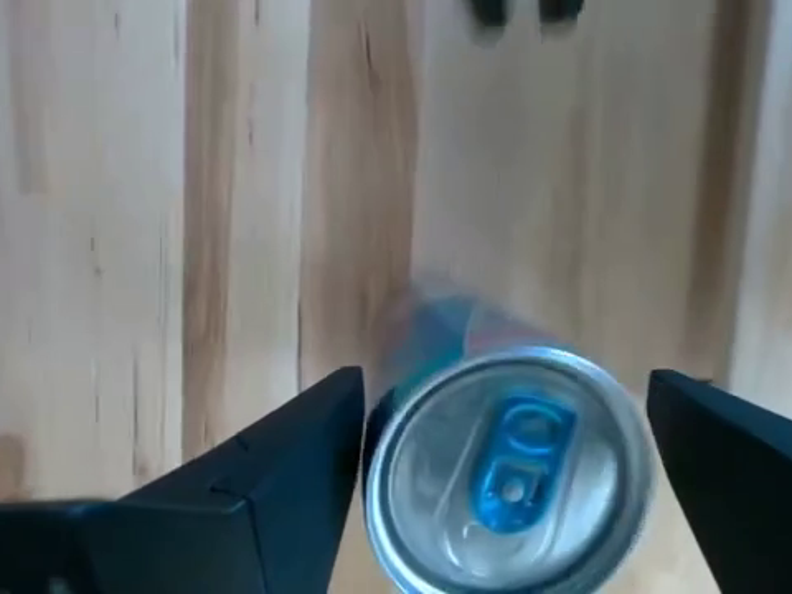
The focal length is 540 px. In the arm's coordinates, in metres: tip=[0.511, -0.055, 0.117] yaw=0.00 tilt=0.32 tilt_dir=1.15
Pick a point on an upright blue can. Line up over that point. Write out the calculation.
Upright blue can: at (505, 471)
Going straight down, the gripper lands at: (519, 389)
Offset right in the picture: about -0.005 m
Offset up in the picture: about -0.013 m
Picture right, in the arm's axes = (cos(yaw), sin(yaw)) = (cos(0.00), sin(0.00)) = (1.000, 0.000)
Picture up, in the arm's axes = (-sin(yaw), cos(yaw)) = (0.000, 1.000)
Move = offset right * picture right + offset up * picture up = -0.005 * (1.000, 0.000) + (-0.013) * (0.000, 1.000) = (-0.005, -0.013) m
New position = tip + move = (0.511, -0.055) + (-0.005, -0.013) = (0.506, -0.068) m
Distance to move = sqrt((-0.005)^2 + (-0.013)^2) = 0.014 m
Lined up before the move (within 0.02 m)? 0.014 < 0.02, so yes
